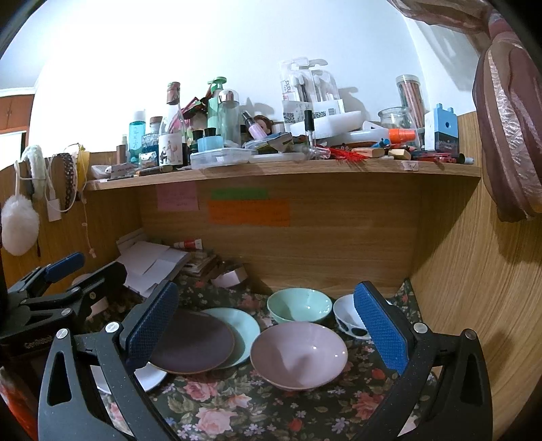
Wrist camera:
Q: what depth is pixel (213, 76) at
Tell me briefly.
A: 43.7 centimeters, roughly.
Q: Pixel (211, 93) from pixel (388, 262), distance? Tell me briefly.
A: It comes to 56.9 centimeters.
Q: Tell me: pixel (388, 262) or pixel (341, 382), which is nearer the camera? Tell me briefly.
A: Pixel (341, 382), it seems.
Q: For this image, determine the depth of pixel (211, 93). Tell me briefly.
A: 37.8 centimeters from the camera.
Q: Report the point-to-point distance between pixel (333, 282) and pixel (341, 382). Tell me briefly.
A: Somewhere around 26.7 centimeters.
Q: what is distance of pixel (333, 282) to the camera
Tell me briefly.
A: About 49.5 centimeters from the camera.
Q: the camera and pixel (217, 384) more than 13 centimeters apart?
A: yes
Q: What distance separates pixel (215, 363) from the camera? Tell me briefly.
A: Close to 29.1 centimeters.
